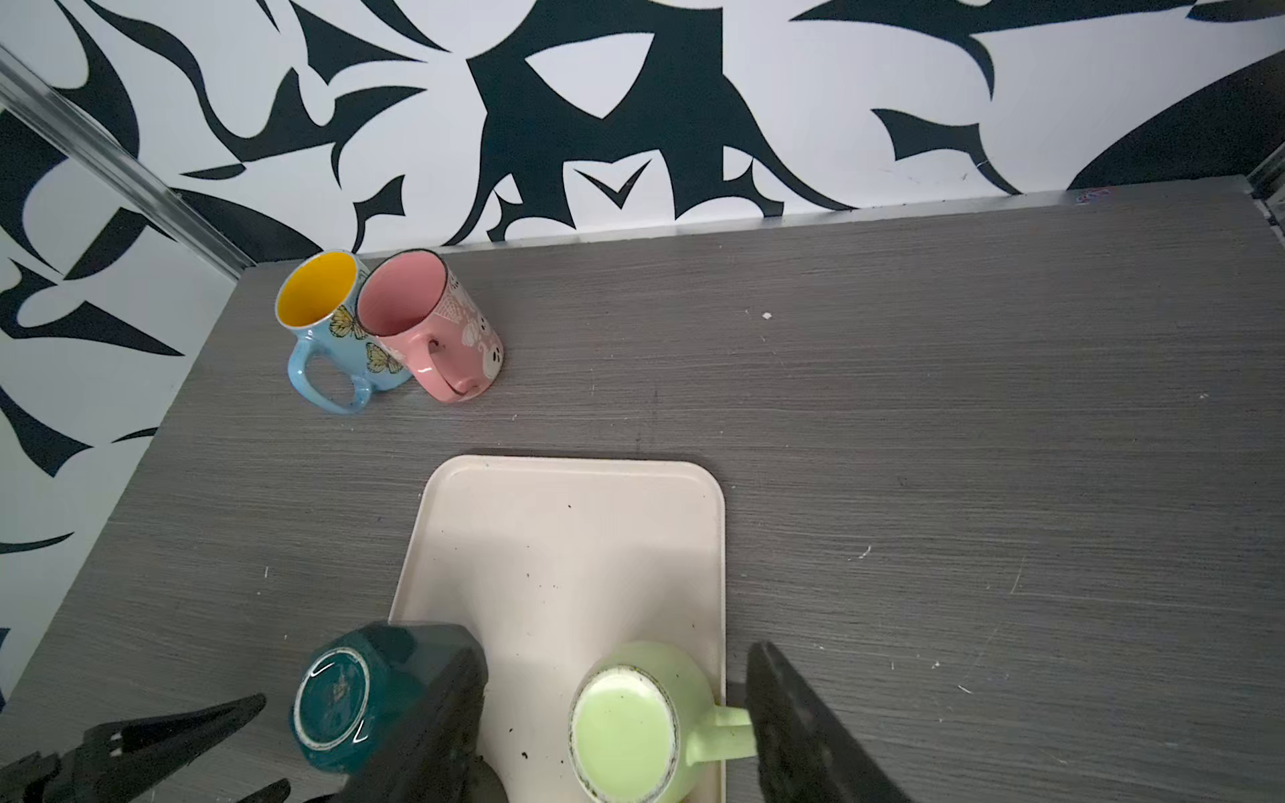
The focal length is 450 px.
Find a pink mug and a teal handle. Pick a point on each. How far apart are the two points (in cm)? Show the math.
Pink mug: at (462, 363), depth: about 41.4 cm
Teal handle: at (305, 349), depth: about 39.8 cm
Offset across the image: about 13.3 cm
Depth offset = 41.4 - 39.8 = 1.6 cm
Total distance = sqrt(offset across the image^2 + depth offset^2) = sqrt(13.3^2 + 1.6^2) = 13.4 cm
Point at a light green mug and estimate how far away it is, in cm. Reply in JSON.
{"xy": [649, 729], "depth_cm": 22.3}
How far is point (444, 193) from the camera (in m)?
0.541
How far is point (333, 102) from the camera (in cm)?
46.5
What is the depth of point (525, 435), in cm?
43.3
